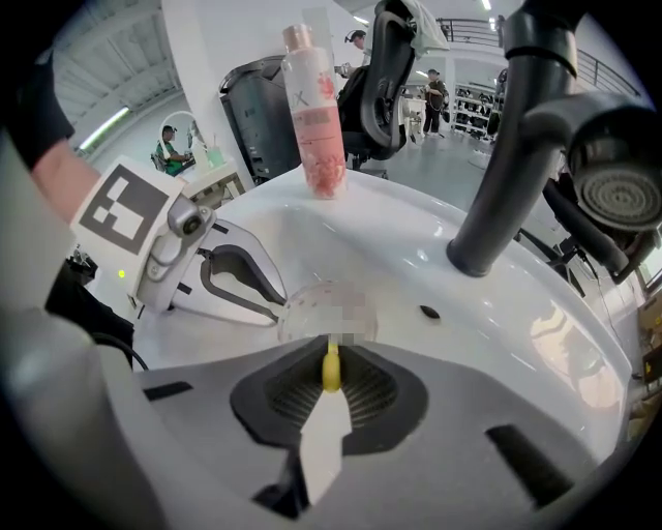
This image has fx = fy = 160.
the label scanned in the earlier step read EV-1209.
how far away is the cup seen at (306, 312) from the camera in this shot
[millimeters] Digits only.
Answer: 157
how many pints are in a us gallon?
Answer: 8 pints
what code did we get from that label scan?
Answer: the label scan gave EV-1209.
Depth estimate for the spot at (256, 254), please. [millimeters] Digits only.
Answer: 152
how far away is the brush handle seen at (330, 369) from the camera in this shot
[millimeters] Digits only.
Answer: 90
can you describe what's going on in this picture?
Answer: a gripper is working over a glossy white sink with a dark faucet, and a second gripper with a black and white marker reaches in from the left. a clear round object sits in the basin and a pinkish bottle stands on the rim. behind it is a bright open room with chairs, shelves and a few people.
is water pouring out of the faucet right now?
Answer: no, there's no water coming out of the faucet.
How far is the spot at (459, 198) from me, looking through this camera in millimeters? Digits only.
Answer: 1070
